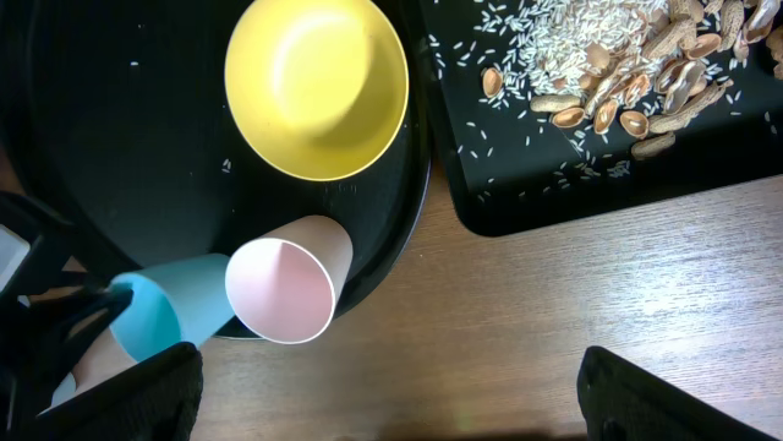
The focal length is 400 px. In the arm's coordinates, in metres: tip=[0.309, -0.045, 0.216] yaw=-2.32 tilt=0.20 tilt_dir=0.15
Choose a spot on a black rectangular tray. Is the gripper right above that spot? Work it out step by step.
Black rectangular tray: pixel (724, 153)
Where the gripper would land: (435, 179)
Offset right in the image ~ 0.191 m
Offset up in the image ~ 0.027 m
Image right, in the arm's axes = (cos(yaw), sin(yaw)) = (cos(-2.32), sin(-2.32)) = (-0.681, -0.732)
Image up, in the arm's axes = (-sin(yaw), cos(yaw)) = (0.732, -0.681)
Move = offset right * image right + offset up * image up = 0.191 * (-0.681, -0.732) + 0.027 * (0.732, -0.681) = (-0.110, -0.158) m
Goal = tip + move = (0.309, -0.045) + (-0.110, -0.158) = (0.199, -0.203) m
Length of the move = sqrt((-0.110)**2 + (-0.158)**2) = 0.193 m
Lined up (within 0.02 m)? 0.193 >= 0.02, so no
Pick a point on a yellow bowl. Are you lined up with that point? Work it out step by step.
Yellow bowl: pixel (316, 66)
Where the gripper would land: (435, 179)
Offset right in the image ~ -0.088 m
Offset up in the image ~ 0.081 m
Image right, in the arm's axes = (cos(yaw), sin(yaw)) = (cos(-2.32), sin(-2.32)) = (-0.681, -0.732)
Image up, in the arm's axes = (-sin(yaw), cos(yaw)) = (0.732, -0.681)
Move = offset right * image right + offset up * image up = -0.088 * (-0.681, -0.732) + 0.081 * (0.732, -0.681) = (0.119, 0.009) m
Goal = tip + move = (0.309, -0.045) + (0.119, 0.009) = (0.428, -0.036) m
Length of the move = sqrt(0.119**2 + 0.009**2) = 0.119 m
Lined up (within 0.02 m)? 0.119 >= 0.02, so no
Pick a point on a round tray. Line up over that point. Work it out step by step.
Round tray: pixel (124, 141)
Where the gripper would land: (435, 179)
Offset right in the image ~ -0.266 m
Offset up in the image ~ 0.023 m
Image right, in the arm's axes = (cos(yaw), sin(yaw)) = (cos(-2.32), sin(-2.32)) = (-0.681, -0.732)
Image up, in the arm's axes = (-sin(yaw), cos(yaw)) = (0.732, -0.681)
Move = offset right * image right + offset up * image up = -0.266 * (-0.681, -0.732) + 0.023 * (0.732, -0.681) = (0.198, 0.179) m
Goal = tip + move = (0.309, -0.045) + (0.198, 0.179) = (0.507, 0.134) m
Length of the move = sqrt(0.198**2 + 0.179**2) = 0.267 m
Already lined up (within 0.02 m)? 0.267 >= 0.02, so no
